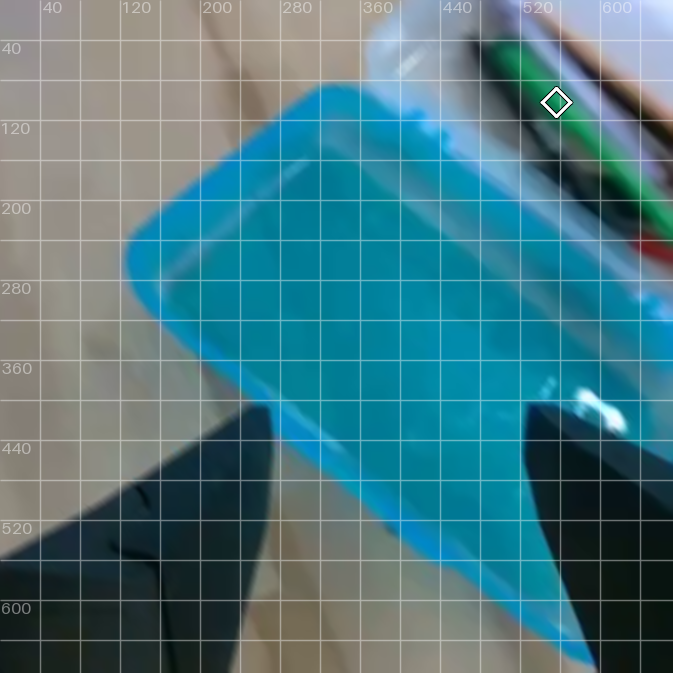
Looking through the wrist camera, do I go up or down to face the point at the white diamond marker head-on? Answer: Up.
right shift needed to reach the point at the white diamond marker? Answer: Yes.
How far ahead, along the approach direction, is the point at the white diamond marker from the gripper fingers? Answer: ~21.5 cm.
